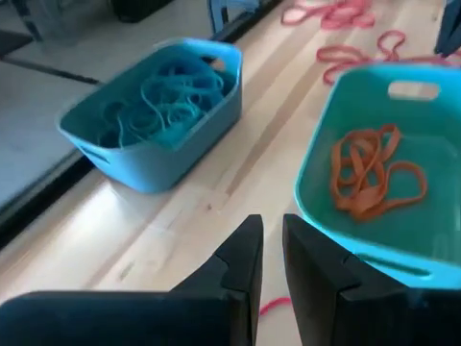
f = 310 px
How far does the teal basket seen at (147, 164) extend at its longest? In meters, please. About 0.156 metres.
